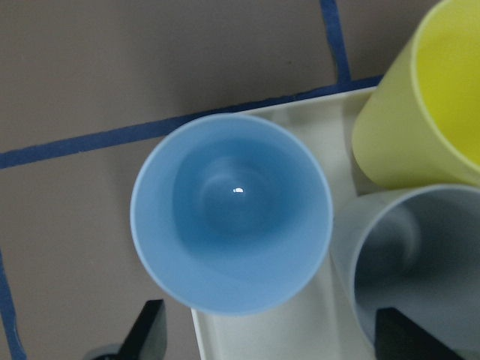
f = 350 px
[request] Need to know: does aligning with the blue cup seen at [232, 213] require a leftward move of the jaws? (Y/N)
[reply] Y
[request] How far forward along the approach axis does the blue cup seen at [232, 213] sit relative to the gripper's fingertips?
[reply] around 0.050 m
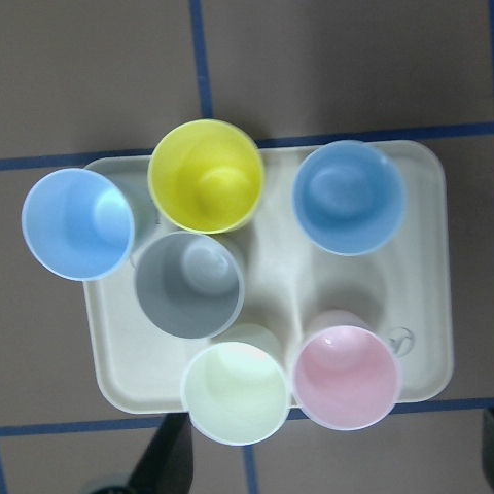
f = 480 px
[request] Need to know: does aligning with the blue cup seen at [348, 192] require a leftward move of the jaws? (Y/N)
[reply] N
[request] How far forward along the approach axis does the blue cup seen at [348, 192] sit relative to the gripper's fingertips?
[reply] around 0.228 m
